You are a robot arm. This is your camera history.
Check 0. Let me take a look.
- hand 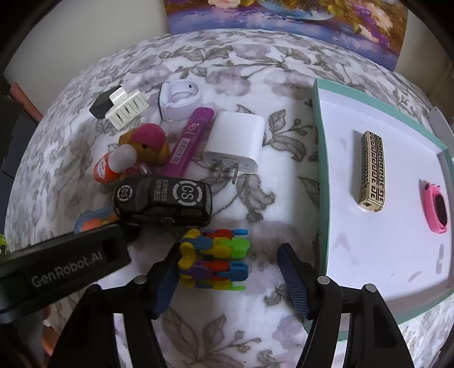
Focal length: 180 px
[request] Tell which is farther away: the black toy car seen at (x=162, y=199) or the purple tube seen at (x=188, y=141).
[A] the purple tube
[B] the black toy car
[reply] [A]
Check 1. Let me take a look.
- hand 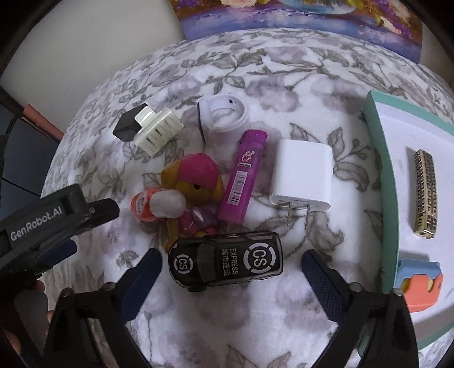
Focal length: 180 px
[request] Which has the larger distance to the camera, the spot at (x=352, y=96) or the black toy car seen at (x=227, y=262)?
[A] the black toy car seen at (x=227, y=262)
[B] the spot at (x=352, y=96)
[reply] [B]
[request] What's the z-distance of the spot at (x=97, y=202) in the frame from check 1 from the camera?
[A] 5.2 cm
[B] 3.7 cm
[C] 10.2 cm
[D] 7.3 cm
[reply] [C]
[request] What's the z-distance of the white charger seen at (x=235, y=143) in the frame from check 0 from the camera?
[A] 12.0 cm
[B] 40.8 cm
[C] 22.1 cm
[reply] [A]
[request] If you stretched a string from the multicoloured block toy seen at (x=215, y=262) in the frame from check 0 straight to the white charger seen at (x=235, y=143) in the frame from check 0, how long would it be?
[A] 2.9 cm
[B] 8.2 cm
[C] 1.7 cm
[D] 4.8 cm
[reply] [B]
